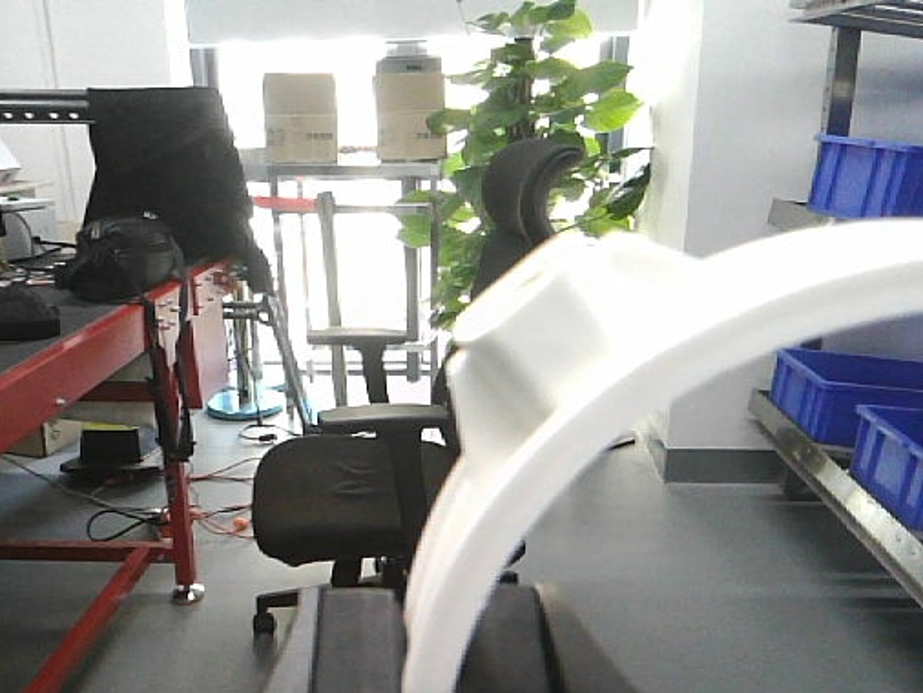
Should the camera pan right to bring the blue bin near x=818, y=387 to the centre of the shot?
Yes.
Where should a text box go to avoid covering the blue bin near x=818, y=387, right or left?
Left.
